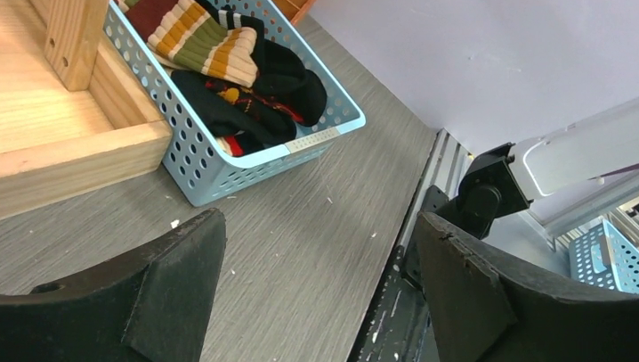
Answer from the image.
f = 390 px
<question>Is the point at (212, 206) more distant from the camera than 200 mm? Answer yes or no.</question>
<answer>yes</answer>
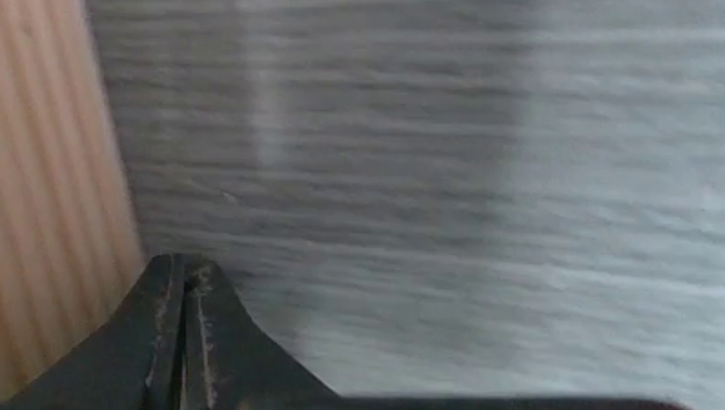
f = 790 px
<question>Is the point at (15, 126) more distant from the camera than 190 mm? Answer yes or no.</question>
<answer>no</answer>
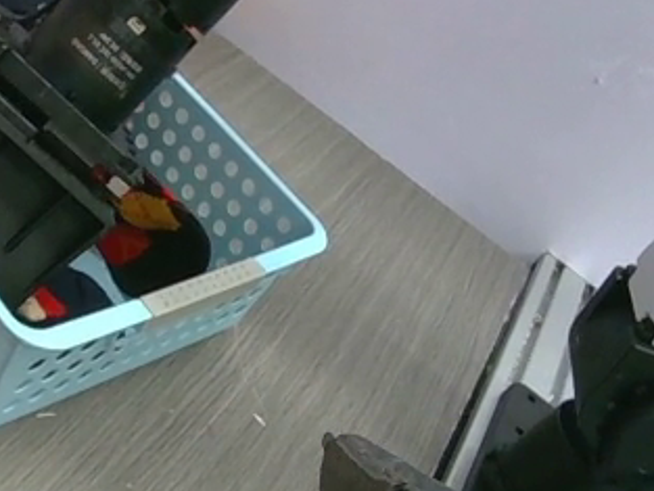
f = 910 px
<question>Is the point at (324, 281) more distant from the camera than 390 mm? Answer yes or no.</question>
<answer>yes</answer>
